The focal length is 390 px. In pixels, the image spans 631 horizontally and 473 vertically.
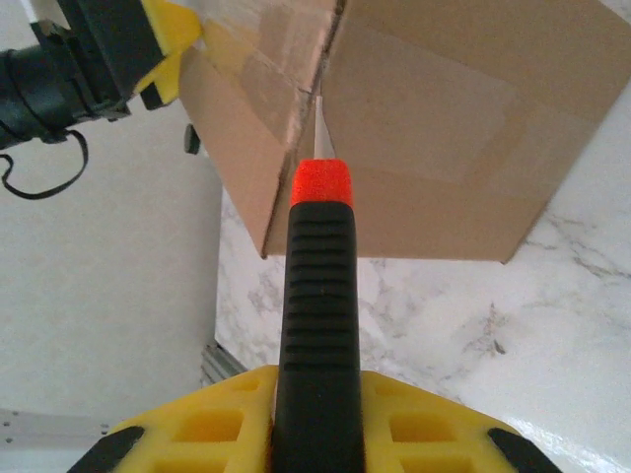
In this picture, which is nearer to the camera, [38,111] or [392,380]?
[392,380]

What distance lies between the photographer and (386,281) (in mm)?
336

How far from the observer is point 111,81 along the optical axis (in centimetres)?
23.9

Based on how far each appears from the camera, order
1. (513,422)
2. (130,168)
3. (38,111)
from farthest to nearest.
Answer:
(130,168) → (38,111) → (513,422)

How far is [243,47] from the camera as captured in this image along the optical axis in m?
0.184

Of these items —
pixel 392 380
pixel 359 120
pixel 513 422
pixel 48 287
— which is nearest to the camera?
pixel 392 380

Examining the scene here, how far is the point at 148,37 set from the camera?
9.09 inches

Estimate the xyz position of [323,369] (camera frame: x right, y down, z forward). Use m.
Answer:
(0.001, 0.022, 0.066)

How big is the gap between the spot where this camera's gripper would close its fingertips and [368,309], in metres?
0.269

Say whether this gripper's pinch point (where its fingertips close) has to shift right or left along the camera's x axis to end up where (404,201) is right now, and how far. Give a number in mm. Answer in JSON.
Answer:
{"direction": "right", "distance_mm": 39}

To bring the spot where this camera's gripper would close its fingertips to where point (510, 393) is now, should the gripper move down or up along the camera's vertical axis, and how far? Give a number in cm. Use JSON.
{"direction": "down", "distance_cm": 5.8}

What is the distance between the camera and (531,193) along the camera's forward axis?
8.15 inches

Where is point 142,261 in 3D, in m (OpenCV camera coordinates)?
(-0.330, 0.042, 0.739)

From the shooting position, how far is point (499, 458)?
56 mm

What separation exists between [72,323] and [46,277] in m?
0.092

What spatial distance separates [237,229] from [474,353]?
48.2 cm

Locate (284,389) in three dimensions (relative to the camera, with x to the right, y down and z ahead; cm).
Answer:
(-0.5, 2.5, 6.5)

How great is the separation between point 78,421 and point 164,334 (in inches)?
13.42

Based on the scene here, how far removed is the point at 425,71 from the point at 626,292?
0.490 ft

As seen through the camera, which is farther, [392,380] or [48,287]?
[48,287]

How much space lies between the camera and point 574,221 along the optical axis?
209mm

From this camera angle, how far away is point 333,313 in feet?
0.228

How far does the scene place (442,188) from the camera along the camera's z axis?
178 mm

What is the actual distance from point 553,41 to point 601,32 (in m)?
0.029

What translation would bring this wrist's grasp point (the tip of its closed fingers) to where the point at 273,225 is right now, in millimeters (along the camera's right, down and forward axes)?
(-18, -42, 66)

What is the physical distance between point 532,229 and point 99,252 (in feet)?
2.310

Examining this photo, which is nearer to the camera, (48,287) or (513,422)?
(513,422)
